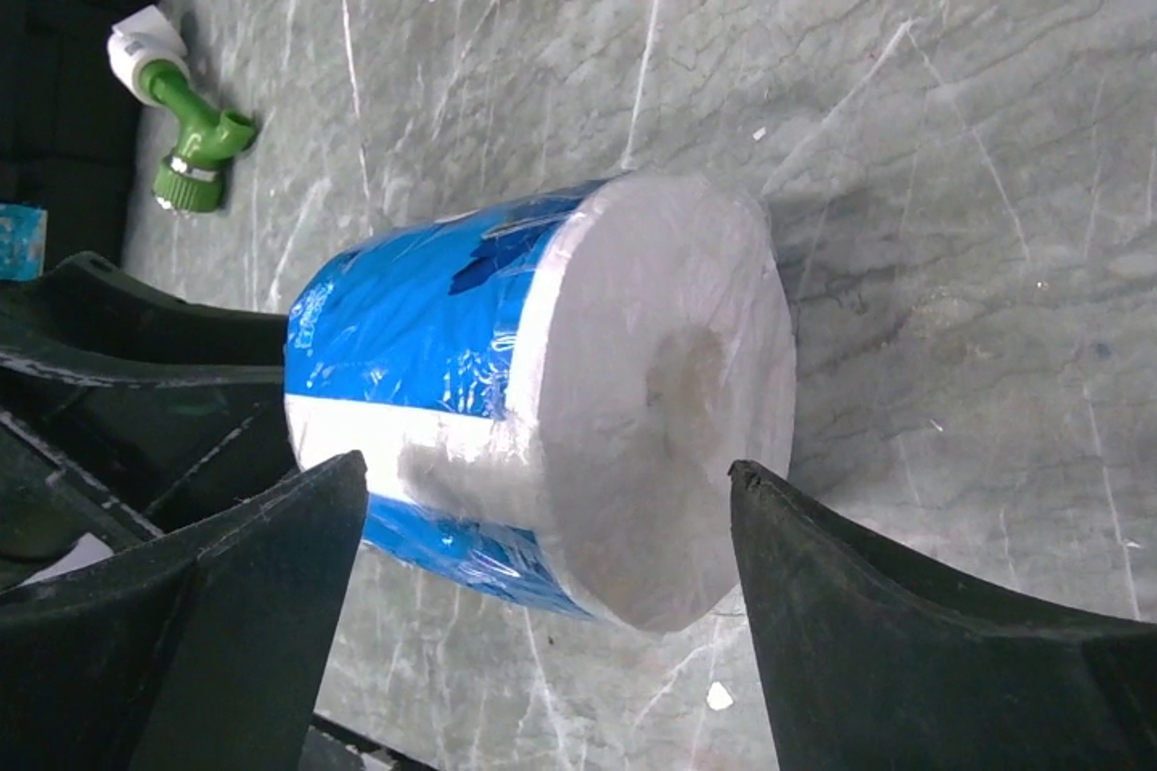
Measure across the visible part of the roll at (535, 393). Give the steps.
Actual size ≈ 13.7 cm
Edges: (286, 375), (792, 413)
Size in the image = √((792 - 286)² + (413 - 375)²) = 507 px
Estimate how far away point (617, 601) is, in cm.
14.2
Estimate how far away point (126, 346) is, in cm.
26.8
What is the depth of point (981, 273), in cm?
17.2
